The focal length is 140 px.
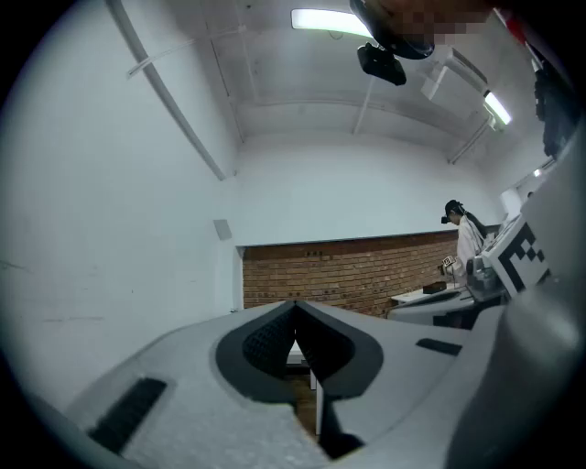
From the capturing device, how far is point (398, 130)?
5.386 ft

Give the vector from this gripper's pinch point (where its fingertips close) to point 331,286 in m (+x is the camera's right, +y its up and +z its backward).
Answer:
(0.399, -0.491, -1.234)

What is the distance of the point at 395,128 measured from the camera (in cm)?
162.3

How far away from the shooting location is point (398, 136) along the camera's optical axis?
68.47 inches

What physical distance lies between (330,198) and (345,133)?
1.288 metres

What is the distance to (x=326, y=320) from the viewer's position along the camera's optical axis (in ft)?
0.243

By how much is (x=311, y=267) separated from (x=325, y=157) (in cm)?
139.1

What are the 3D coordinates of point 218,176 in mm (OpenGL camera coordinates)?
(-782, 607, -1291)

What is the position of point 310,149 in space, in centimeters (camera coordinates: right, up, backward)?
(24.5, 112.5, -166.9)

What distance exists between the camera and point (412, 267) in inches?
52.81

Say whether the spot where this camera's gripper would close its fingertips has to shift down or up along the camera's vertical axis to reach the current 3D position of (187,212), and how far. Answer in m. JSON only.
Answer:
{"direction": "up", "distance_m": 0.205}

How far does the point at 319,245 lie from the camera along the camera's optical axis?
4.801ft

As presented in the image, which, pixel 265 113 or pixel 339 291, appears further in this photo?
pixel 265 113

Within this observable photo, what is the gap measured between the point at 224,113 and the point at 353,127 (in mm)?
1815

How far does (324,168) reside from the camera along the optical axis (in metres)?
1.575

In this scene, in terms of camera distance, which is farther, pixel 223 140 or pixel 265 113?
pixel 265 113

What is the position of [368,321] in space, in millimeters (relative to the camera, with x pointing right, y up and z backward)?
(44, -52, -67)

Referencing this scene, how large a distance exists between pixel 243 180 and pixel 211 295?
4.225 ft

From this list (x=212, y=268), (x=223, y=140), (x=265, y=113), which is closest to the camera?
(x=212, y=268)

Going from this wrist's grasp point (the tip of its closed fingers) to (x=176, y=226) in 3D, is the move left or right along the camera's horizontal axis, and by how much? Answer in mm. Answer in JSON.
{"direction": "left", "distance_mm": 775}

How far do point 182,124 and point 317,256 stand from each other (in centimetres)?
167.6

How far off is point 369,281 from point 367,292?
12.0cm

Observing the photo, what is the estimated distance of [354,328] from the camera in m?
0.062

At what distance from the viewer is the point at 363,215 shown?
4.579ft

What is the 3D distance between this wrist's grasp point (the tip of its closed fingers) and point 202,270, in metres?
1.180

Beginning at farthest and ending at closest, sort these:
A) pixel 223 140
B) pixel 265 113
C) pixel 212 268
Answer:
pixel 265 113, pixel 223 140, pixel 212 268
